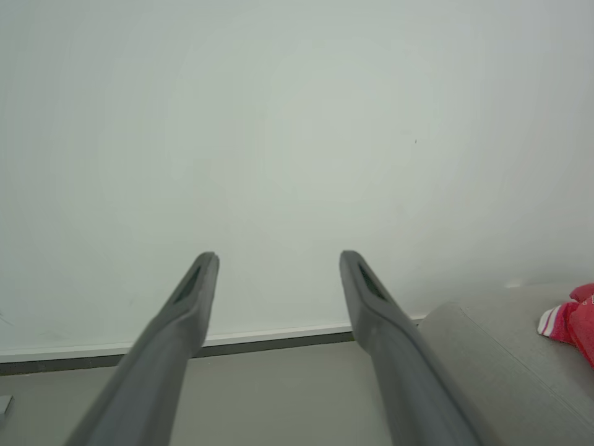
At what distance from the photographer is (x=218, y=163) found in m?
0.584

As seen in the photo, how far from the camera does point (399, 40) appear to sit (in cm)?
60.5

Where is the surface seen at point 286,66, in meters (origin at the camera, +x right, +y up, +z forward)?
(-0.018, 0.283, 0.557)

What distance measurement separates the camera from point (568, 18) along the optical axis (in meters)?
0.705

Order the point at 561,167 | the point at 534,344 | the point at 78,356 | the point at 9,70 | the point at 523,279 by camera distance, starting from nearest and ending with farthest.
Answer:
the point at 9,70 < the point at 534,344 < the point at 78,356 < the point at 561,167 < the point at 523,279

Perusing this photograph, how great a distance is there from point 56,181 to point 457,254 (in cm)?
100.3

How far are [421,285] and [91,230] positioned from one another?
0.876 m

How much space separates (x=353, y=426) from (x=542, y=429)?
14.63 inches

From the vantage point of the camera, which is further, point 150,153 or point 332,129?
point 332,129

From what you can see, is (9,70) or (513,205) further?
(513,205)

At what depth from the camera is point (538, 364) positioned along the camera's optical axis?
48.7cm

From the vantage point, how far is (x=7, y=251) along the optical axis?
0.513m

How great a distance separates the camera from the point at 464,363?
21.84 inches

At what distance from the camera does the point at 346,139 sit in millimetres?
654

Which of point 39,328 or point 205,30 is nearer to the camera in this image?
point 205,30

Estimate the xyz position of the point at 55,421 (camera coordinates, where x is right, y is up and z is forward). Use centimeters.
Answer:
(-49.0, -40.4, 54.1)

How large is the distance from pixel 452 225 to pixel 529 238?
1.133ft

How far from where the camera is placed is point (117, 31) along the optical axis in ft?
1.480

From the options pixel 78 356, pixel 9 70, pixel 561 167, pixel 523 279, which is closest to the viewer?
pixel 9 70

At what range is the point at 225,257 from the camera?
2.199 feet

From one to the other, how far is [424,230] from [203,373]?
684mm

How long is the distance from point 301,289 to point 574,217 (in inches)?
37.51

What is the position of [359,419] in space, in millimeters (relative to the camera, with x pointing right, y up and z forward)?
(148, -461, 694)
